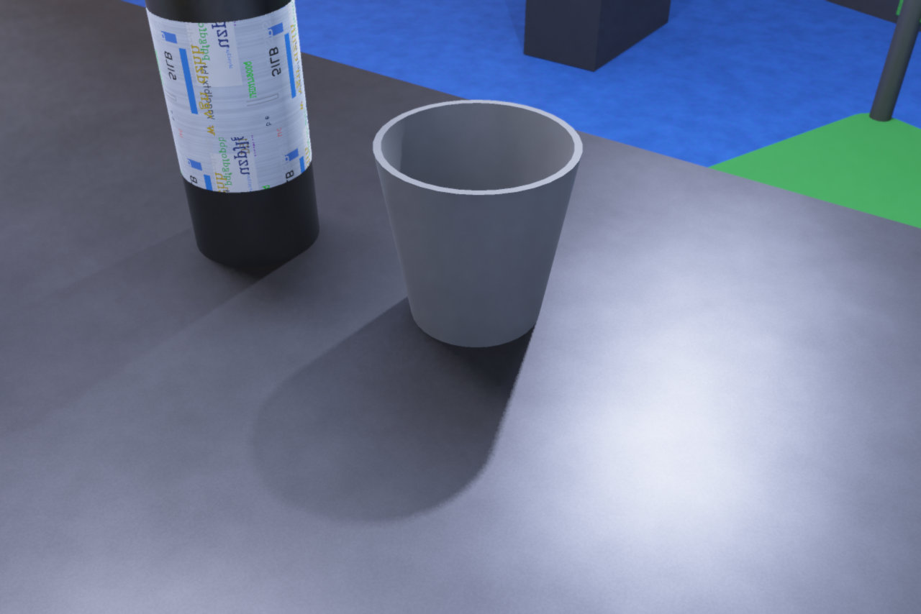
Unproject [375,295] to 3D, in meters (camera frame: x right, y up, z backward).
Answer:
(-0.038, 0.005, -0.394)

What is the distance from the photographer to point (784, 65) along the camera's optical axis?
254.4 cm

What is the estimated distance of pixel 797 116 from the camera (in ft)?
7.450

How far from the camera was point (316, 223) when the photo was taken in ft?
1.410

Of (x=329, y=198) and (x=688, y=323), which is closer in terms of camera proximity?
(x=688, y=323)

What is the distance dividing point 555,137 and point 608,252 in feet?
0.275

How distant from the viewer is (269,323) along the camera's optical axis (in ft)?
1.238

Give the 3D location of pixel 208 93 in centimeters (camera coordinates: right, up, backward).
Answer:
(-10.3, 8.8, -36.0)

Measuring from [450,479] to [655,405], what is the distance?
0.087 metres

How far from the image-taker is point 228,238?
0.403 meters

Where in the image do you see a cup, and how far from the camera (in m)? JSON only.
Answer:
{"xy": [476, 236], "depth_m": 0.321}

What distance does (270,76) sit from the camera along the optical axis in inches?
14.37

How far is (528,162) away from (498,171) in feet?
0.050

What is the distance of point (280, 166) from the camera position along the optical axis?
0.389 metres

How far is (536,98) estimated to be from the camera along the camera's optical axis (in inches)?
92.79

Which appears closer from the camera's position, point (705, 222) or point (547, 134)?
point (547, 134)

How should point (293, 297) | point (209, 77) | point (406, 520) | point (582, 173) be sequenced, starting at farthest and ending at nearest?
point (582, 173)
point (293, 297)
point (209, 77)
point (406, 520)

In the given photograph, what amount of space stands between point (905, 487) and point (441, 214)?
0.187 m
